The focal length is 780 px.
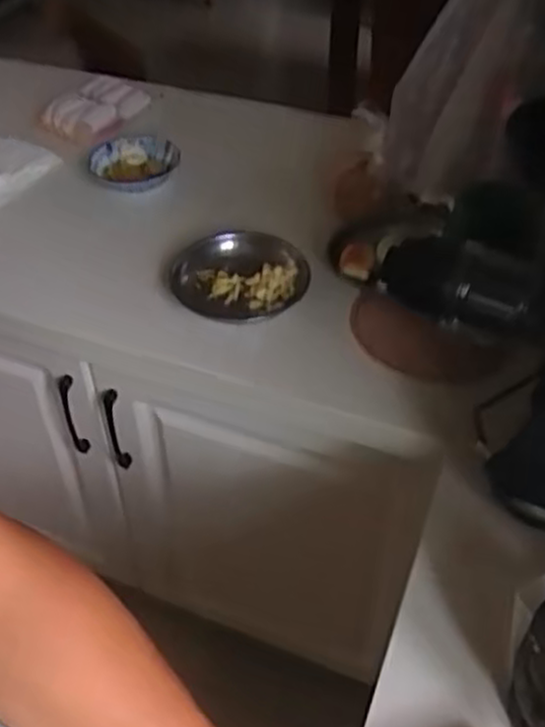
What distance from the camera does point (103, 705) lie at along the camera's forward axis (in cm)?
37.1

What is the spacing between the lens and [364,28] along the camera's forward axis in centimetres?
250.3

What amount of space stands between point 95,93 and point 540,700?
970 mm

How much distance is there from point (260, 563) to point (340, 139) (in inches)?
23.20

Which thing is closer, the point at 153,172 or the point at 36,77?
the point at 153,172

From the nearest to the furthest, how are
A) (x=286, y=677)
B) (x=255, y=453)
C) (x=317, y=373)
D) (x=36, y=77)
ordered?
(x=317, y=373) < (x=255, y=453) < (x=36, y=77) < (x=286, y=677)

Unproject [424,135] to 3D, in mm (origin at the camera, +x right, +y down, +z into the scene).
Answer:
(189, -285, 982)

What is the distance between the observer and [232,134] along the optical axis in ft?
3.55

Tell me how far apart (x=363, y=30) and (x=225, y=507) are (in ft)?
6.43

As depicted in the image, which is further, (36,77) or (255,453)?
(36,77)

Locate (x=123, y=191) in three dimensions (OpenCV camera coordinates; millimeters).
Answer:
(-200, -230, 1036)

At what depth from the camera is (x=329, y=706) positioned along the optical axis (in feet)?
4.14

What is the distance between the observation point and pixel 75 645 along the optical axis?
0.37m

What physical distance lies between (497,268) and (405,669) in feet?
1.07

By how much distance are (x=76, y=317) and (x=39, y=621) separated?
0.57 metres

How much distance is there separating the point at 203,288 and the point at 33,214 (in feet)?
0.98

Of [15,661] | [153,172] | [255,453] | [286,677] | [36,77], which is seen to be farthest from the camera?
[286,677]

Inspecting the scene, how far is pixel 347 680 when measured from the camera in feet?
4.15

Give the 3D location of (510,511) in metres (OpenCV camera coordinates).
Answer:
(0.207, 0.128, 0.693)

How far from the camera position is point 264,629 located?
121.9 cm

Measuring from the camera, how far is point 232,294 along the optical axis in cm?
88.8

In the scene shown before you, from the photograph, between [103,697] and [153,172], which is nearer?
[103,697]

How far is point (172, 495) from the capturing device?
3.525 ft
